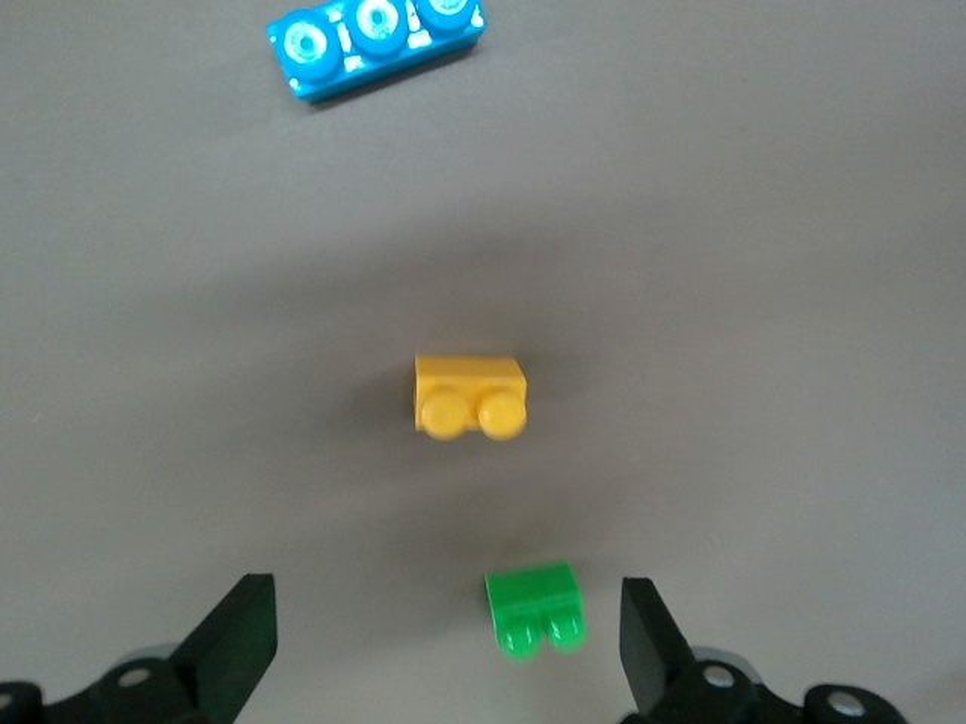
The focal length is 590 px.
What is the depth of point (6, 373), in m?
0.319
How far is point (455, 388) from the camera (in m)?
0.323
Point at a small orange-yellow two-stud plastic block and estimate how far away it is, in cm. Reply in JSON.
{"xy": [464, 392], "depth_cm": 32.5}
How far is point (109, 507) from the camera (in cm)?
35.6
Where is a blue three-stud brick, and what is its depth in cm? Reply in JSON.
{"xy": [337, 46], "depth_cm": 24.9}
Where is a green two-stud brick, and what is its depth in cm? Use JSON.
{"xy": [535, 602], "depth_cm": 39.8}
